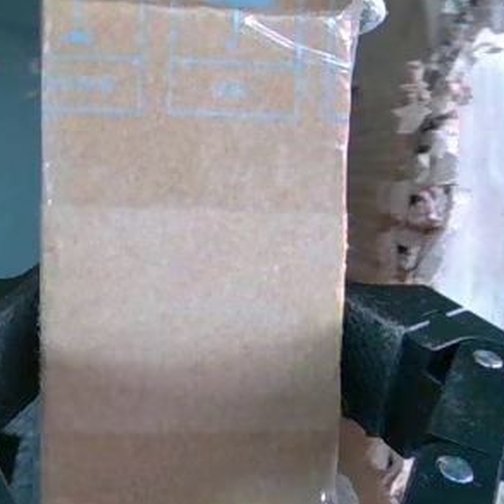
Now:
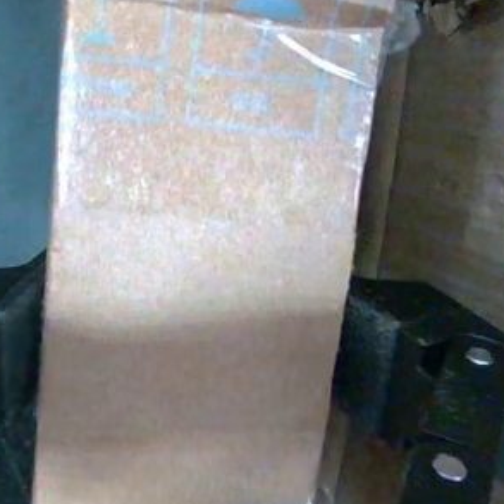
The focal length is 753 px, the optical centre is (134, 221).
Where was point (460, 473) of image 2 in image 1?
on the gripper
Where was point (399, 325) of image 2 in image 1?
on the gripper
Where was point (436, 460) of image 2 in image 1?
on the gripper
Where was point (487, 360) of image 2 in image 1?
on the gripper
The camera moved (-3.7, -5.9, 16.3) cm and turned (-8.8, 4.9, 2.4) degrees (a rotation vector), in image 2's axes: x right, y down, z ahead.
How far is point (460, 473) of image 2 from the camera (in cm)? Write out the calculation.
Same point in image 1: it moves with the camera, so can't triangulate
Estimated depth ≈ 8.6 cm
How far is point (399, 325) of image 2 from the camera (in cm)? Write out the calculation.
Same point in image 1: it moves with the camera, so can't triangulate
Estimated depth ≈ 12.1 cm
